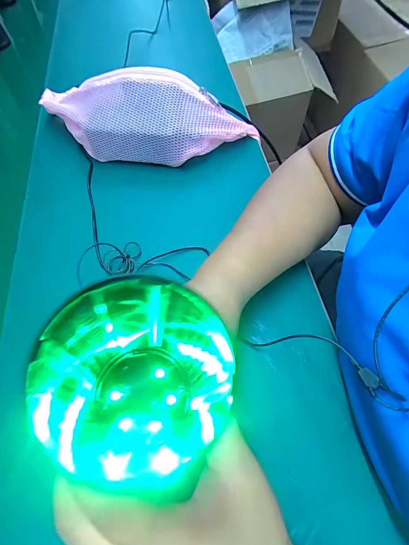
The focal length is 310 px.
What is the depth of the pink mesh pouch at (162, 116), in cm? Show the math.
Opposite edges: (49, 113), (251, 125)
Physical size ≈ 29.6 cm
Size in pixels = √((251 − 49)² + (125 − 113)²) = 202 px
Depth = focal length × physical size ÷ size in pixels = 310 × 29.6 ÷ 202 = 45.4 cm
